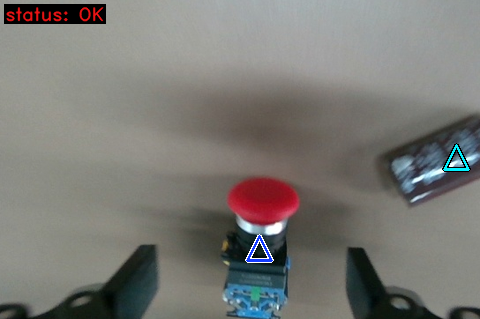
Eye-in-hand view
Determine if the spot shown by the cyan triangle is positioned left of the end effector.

no

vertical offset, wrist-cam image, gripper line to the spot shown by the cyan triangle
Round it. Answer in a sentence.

The gripper's vertical error to the spot shown by the cyan triangle, expressed in its own frame, is 5 cm up.

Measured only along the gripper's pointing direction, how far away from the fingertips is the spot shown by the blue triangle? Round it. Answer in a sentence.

Looking down the gripper's axis, the fingertips are behind the spot shown by the blue triangle by 2 cm.

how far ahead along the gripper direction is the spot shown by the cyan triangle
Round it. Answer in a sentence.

The approach depth from the fingertips to the spot shown by the cyan triangle is about 1 cm.

